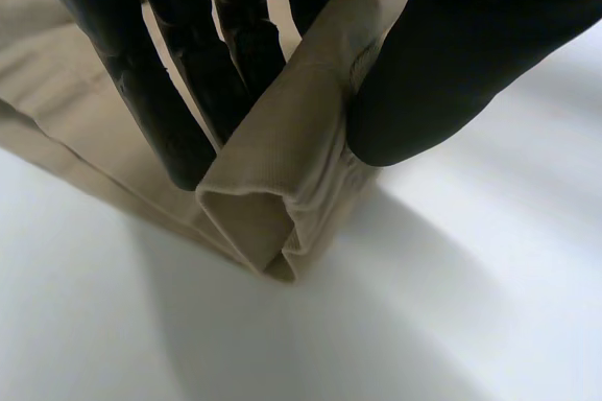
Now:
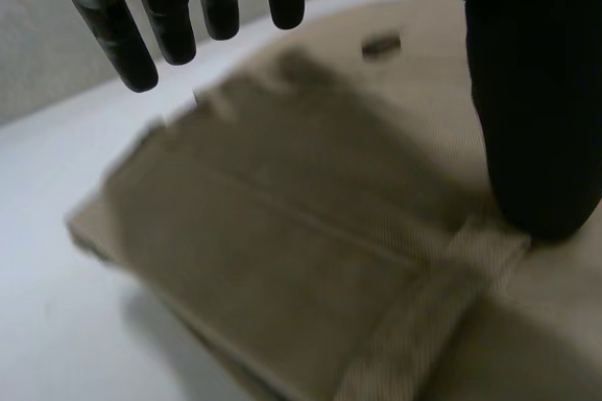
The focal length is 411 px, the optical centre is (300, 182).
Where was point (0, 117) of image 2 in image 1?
out of view
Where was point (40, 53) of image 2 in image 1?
out of view
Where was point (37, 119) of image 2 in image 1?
out of view
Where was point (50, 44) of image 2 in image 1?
out of view
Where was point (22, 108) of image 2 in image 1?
out of view
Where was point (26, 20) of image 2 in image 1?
out of view
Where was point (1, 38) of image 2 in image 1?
out of view
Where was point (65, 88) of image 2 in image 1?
out of view
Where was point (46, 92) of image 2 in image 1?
out of view
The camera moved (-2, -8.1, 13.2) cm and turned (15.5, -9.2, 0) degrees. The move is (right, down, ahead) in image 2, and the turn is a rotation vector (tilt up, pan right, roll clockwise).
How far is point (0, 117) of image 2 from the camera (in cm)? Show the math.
Match in image 1: out of view, so can't triangulate
Depth ≈ 58.1 cm
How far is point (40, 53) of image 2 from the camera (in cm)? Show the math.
Match in image 1: out of view, so can't triangulate
Depth ≈ 57.9 cm
